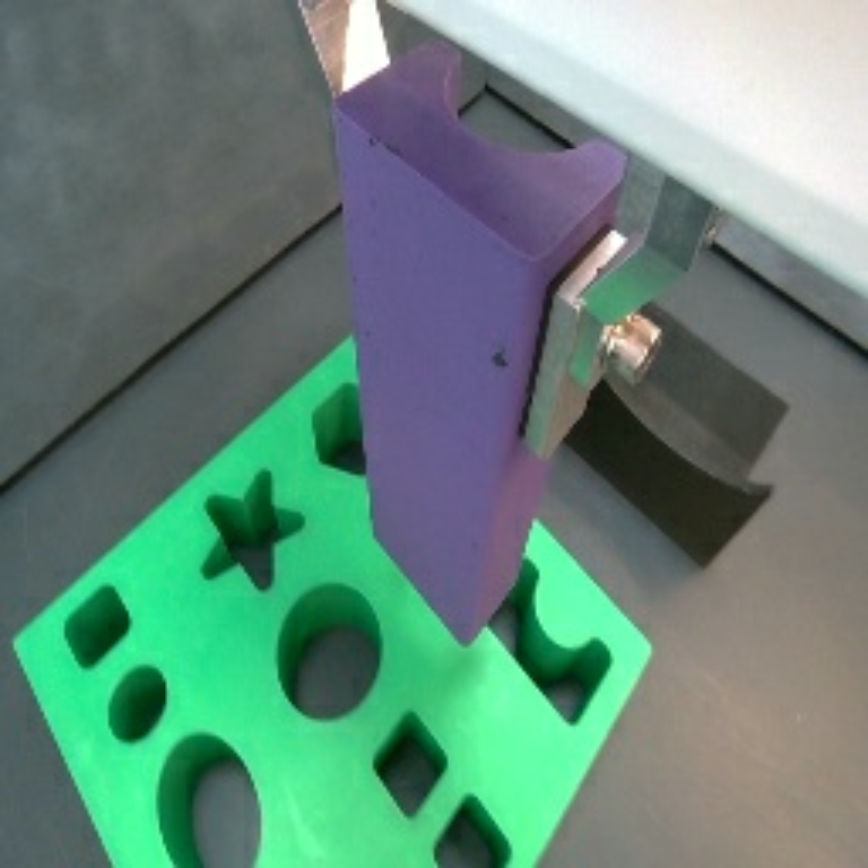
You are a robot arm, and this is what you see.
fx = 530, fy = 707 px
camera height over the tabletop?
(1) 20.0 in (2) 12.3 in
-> 2
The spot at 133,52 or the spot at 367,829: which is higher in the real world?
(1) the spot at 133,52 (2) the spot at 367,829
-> 1
